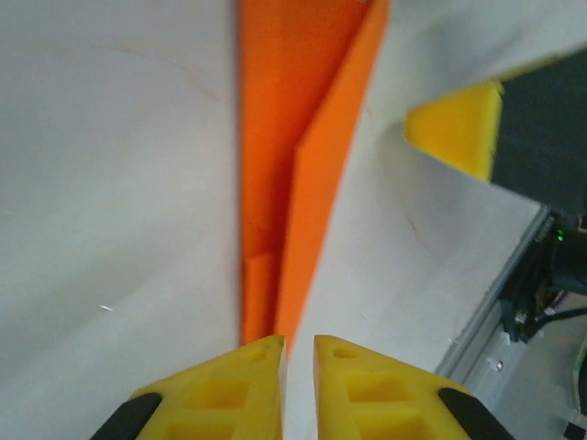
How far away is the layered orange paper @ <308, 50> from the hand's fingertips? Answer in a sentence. That's about 4.3 inches.
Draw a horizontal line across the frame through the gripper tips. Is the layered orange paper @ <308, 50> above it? Yes.
